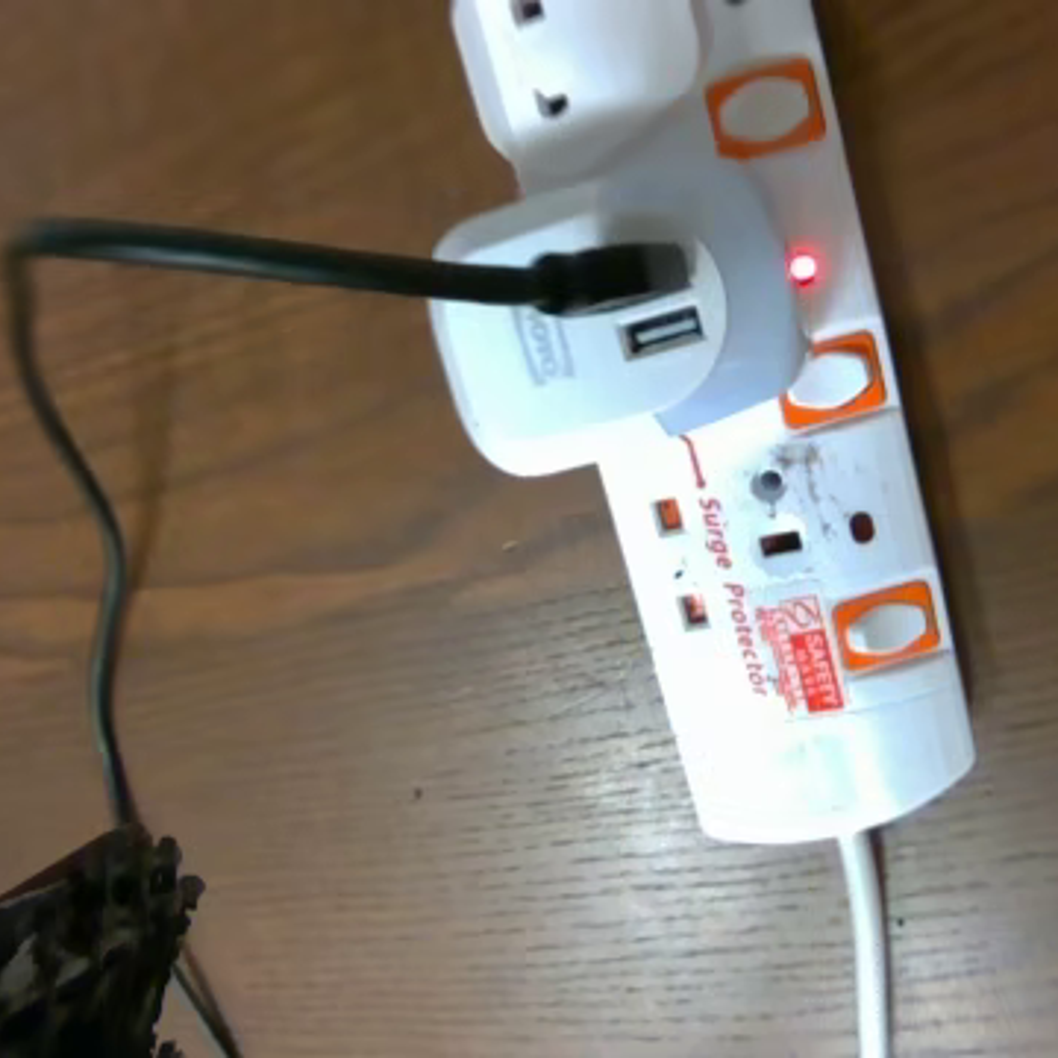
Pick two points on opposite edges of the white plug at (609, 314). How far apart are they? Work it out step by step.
Real span ≈ 6.5 cm
Opposite edges: (444, 366), (783, 260)
Span in pixels = √((783 - 444)² + (366 - 260)²) = 355 px
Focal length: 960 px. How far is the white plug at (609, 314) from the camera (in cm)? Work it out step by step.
Depth = focal length × real span / span in pixels = 960 × 6.5 / 355 = 17.6 cm
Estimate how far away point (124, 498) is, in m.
0.279
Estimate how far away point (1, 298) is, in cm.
27.3
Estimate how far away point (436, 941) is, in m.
0.289
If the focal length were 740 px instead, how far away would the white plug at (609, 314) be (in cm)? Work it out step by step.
Depth = focal length × real span / span in pixels = 740 × 6.5 / 355 = 13.5 cm
